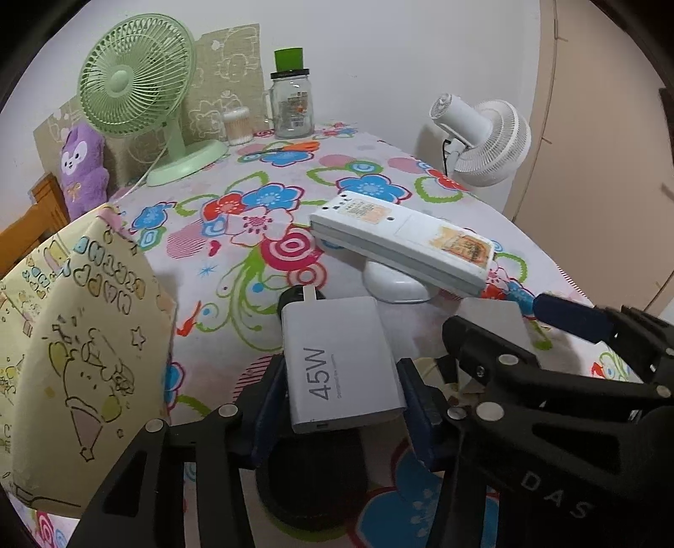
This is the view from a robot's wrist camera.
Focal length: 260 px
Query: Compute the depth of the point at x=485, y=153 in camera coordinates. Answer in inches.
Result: 20.3 in.
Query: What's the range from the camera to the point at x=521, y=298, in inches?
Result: 6.6 in.
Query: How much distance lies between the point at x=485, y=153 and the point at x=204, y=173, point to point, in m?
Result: 0.639 m.
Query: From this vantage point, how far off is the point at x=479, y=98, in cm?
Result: 59.7 cm.
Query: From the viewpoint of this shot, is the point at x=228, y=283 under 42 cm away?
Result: Yes.
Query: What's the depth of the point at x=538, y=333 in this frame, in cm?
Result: 14.7 cm.
